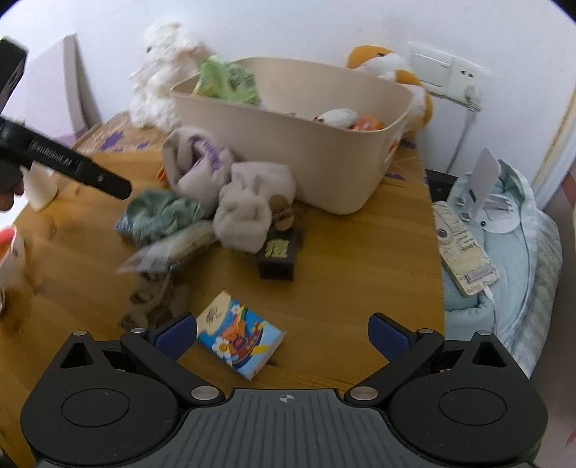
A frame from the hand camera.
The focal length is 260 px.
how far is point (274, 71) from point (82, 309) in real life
42.2cm.

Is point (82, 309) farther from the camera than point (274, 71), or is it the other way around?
Point (274, 71).

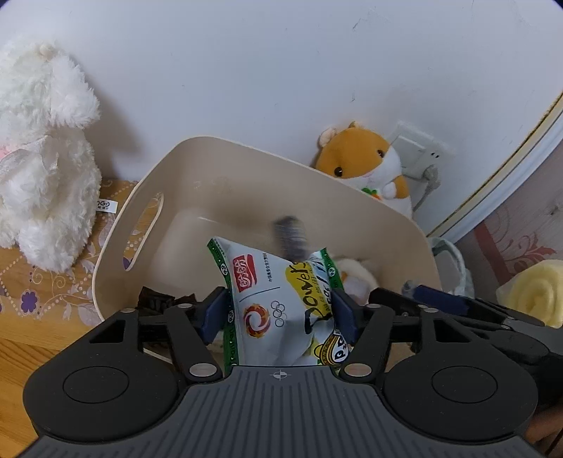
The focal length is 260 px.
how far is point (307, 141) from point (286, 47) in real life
13.8cm.

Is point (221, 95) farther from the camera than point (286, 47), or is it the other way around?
Point (221, 95).

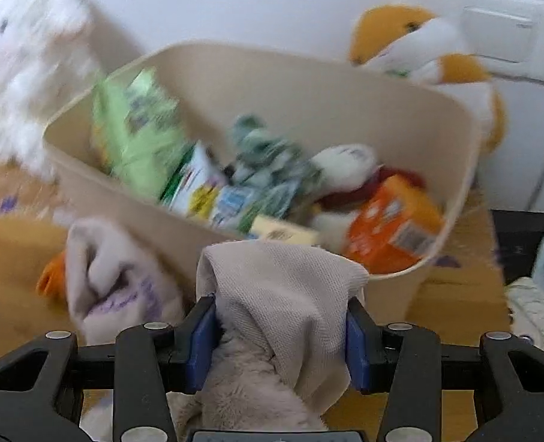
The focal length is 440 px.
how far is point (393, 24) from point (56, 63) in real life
31.2cm.

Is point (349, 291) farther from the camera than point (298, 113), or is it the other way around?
Point (298, 113).

